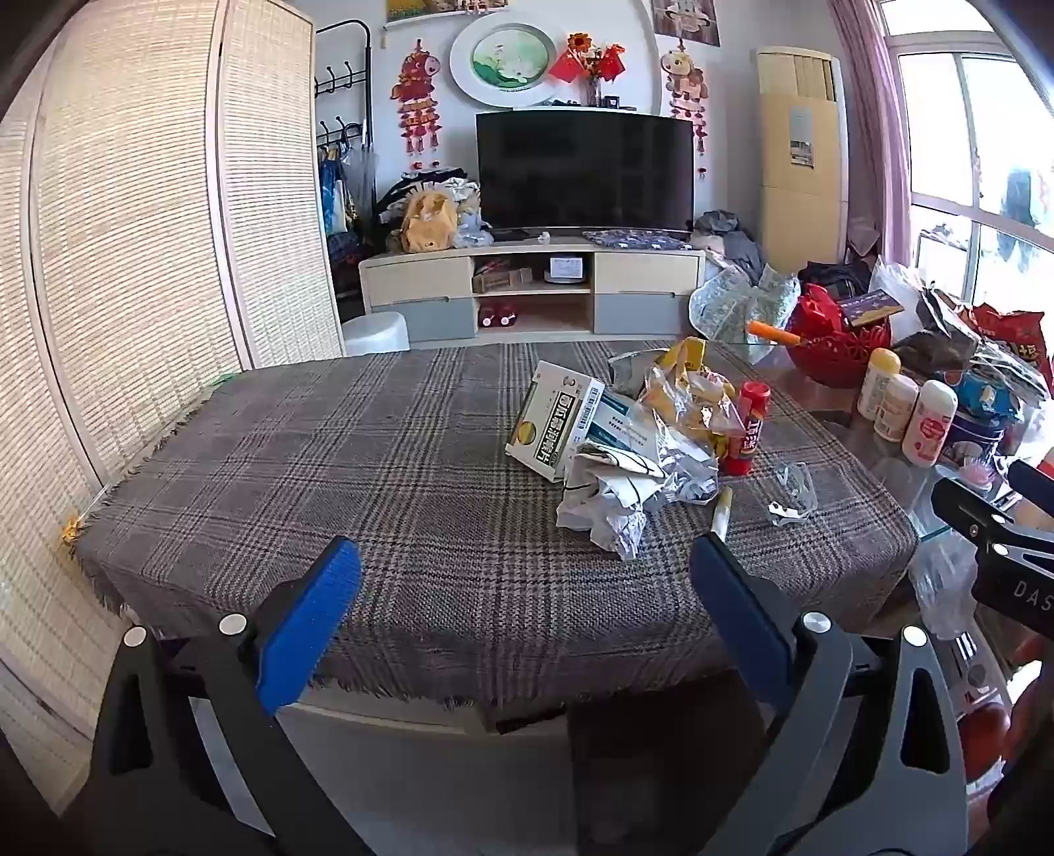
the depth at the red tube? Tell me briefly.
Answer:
The depth is 335 mm.
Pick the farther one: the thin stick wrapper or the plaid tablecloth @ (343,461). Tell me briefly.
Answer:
The plaid tablecloth.
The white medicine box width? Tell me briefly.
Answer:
Somewhere near 67 mm.
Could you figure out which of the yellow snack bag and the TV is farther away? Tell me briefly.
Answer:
The TV is the farther one.
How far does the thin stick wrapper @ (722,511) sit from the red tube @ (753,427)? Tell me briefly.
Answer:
87 mm
